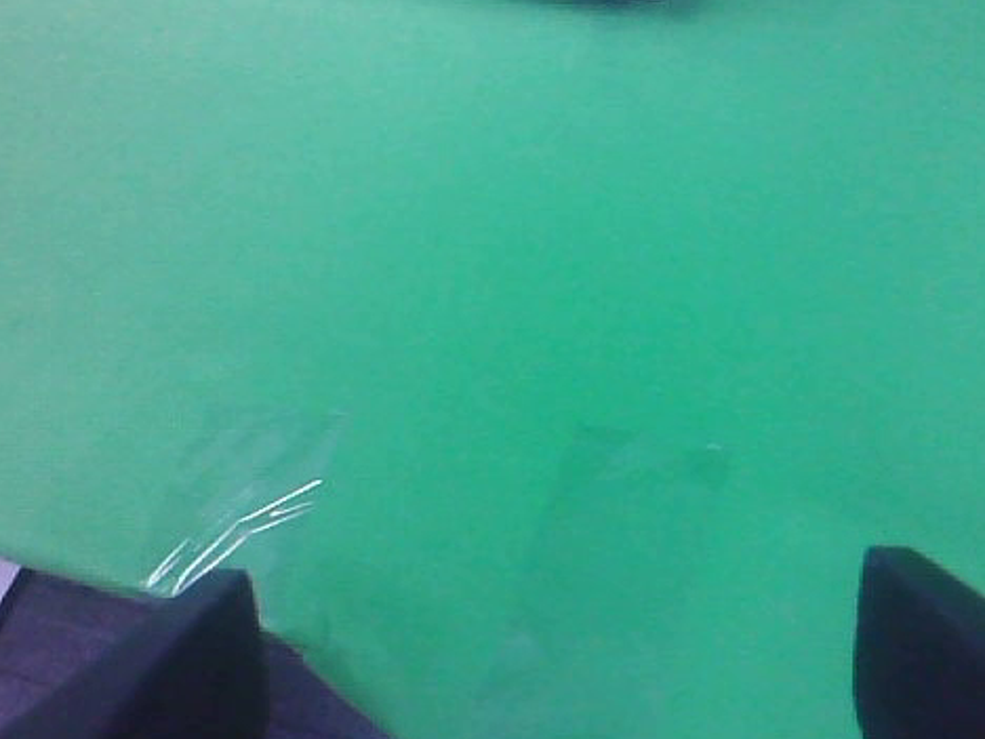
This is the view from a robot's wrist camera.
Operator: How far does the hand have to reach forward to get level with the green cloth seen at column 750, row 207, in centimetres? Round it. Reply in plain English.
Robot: Depth-wise, along the approach, the green cloth seen at column 750, row 207 lies in front of the fingers by 32 cm.
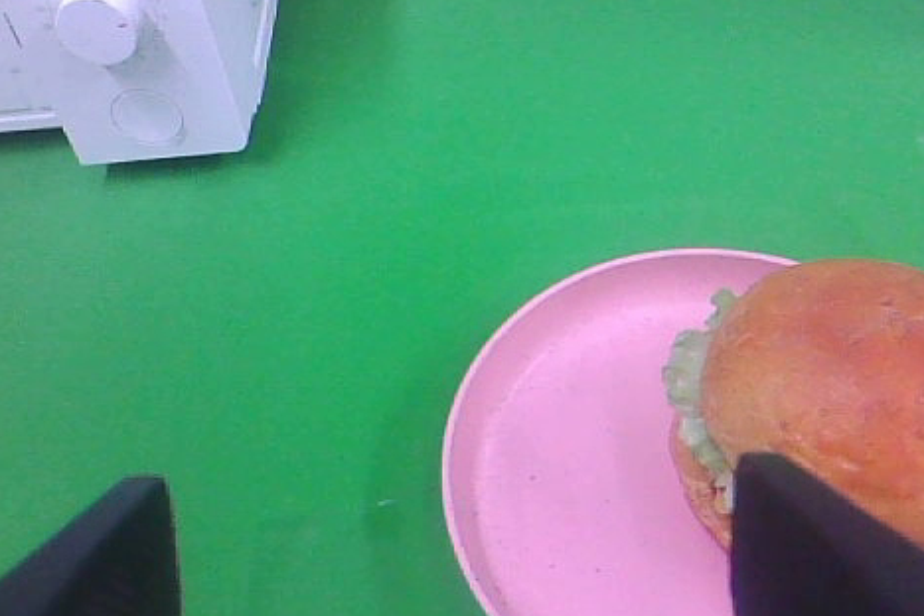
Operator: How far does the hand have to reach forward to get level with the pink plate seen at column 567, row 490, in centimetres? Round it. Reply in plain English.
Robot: Depth-wise, along the approach, the pink plate seen at column 567, row 490 lies in front of the fingers by 23 cm.
